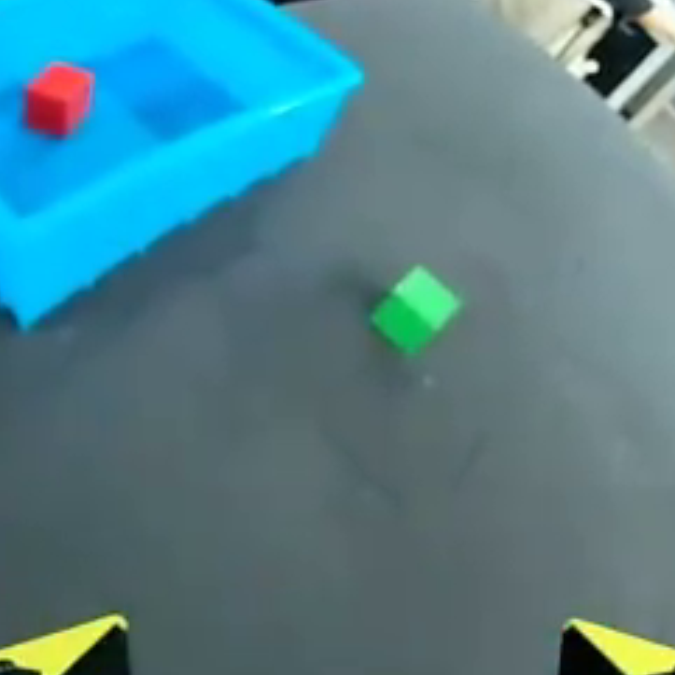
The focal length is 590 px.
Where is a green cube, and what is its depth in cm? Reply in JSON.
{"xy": [415, 312], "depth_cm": 29.7}
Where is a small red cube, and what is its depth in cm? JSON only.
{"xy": [60, 91], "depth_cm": 25.6}
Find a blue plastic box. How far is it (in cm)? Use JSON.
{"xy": [222, 91], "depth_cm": 34.6}
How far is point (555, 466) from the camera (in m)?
0.33
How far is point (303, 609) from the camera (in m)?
0.24
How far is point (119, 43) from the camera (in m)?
0.32
